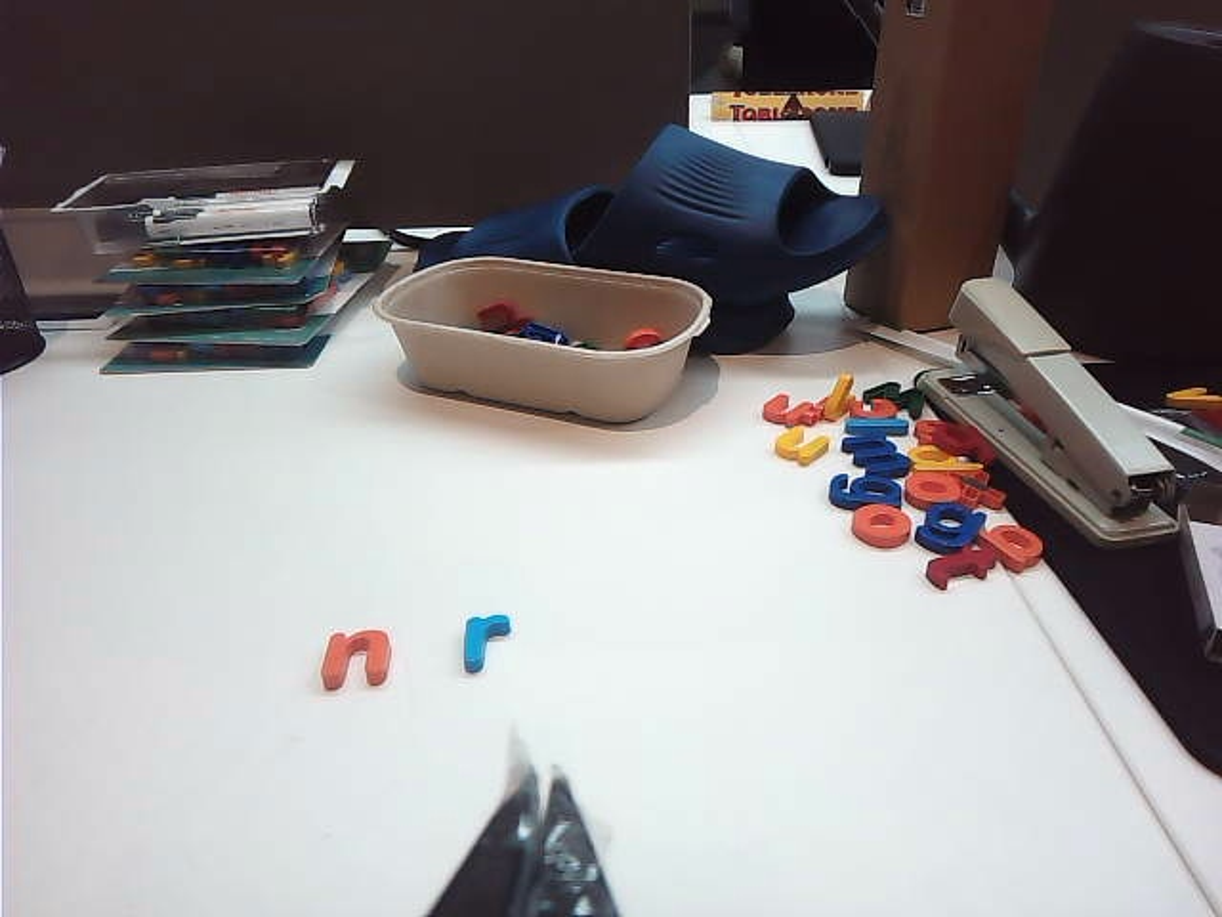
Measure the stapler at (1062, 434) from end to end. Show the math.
True size ≈ 14.6 cm
Edge pixels: (957, 329), (1165, 537)
Apparent size = √((1165 - 957)² + (537 - 329)²) = 294 px
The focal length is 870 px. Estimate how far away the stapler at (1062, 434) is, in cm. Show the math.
Distance = focal length × true size / apparent size = 870 × 14.6 / 294 = 43.2 cm
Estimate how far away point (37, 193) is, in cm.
68.6
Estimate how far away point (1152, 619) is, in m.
0.325
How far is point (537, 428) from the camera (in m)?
0.464
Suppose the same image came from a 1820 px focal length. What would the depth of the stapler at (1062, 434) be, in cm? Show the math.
Distance = focal length × true size / apparent size = 1820 × 14.6 / 294 = 90.4 cm
